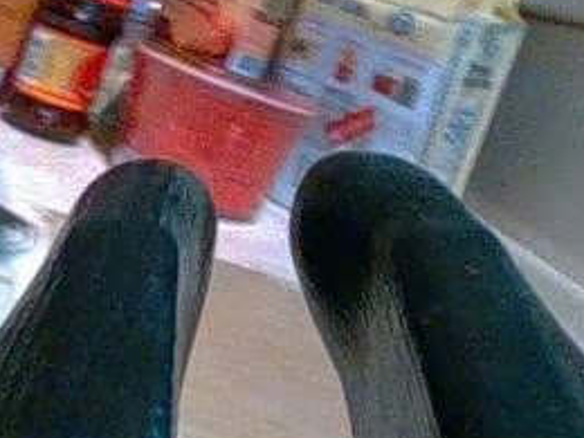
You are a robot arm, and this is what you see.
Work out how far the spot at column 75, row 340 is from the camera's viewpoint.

6.6 cm

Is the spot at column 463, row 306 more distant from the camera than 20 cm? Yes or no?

No

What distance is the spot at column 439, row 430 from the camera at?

6.5 cm

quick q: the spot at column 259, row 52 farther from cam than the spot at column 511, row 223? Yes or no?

No

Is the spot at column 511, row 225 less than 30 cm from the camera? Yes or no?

No

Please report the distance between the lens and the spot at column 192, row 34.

56.5 cm

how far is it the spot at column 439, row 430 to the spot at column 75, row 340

2.6 cm

